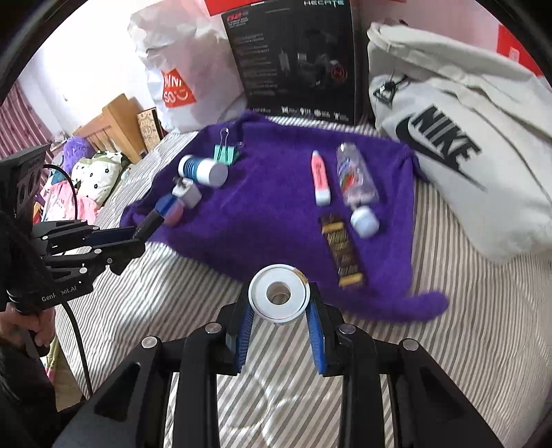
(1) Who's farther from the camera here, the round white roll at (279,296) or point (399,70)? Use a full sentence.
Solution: Of the round white roll at (279,296) and point (399,70), the one with the larger depth is point (399,70).
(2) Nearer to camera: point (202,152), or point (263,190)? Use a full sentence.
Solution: Of point (202,152) and point (263,190), nearest the camera position is point (263,190).
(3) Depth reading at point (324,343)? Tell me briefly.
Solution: The picture puts point (324,343) at a depth of 2.8in.
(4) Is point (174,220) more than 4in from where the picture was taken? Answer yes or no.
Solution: Yes
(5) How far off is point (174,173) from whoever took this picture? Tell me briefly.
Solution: Point (174,173) has a depth from the camera of 11.5in.
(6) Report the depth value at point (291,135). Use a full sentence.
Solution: Relative to the camera, point (291,135) sits at a depth of 11.2in.
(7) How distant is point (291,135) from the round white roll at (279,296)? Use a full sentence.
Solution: The distance from the round white roll at (279,296) to point (291,135) is 9.8in.
